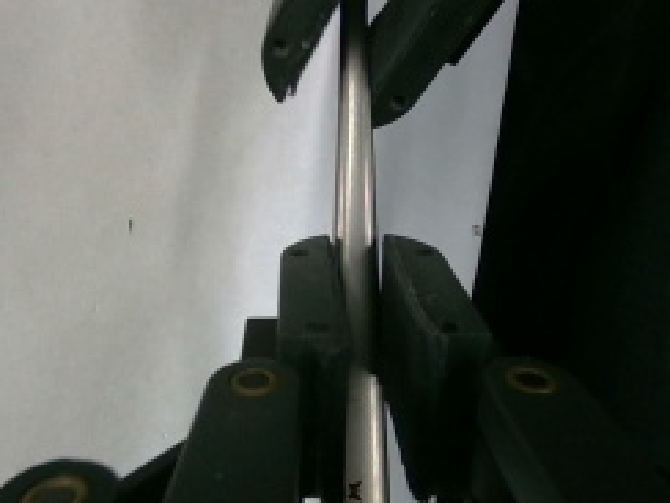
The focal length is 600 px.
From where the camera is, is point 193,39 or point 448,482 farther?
point 193,39

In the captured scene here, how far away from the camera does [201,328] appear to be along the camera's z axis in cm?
16.2

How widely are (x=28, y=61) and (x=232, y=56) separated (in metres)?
0.055

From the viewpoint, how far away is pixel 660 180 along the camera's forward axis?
213 mm

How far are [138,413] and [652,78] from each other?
216mm

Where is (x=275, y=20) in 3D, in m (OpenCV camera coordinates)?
(-0.009, -0.035, 0.089)

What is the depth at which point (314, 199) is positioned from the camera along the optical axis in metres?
0.169

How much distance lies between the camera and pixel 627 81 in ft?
0.754

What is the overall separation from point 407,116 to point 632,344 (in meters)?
0.109

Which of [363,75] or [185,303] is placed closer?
[363,75]

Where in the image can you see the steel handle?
(352, 147)

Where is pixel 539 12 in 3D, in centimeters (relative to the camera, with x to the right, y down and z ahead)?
(7.8, -9.2, 23.0)

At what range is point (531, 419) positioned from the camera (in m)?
0.061

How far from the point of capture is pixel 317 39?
3.65 inches

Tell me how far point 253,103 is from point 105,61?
0.042 metres

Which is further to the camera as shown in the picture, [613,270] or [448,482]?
[613,270]

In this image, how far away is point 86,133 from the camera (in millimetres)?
159

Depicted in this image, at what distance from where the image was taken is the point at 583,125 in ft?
0.745
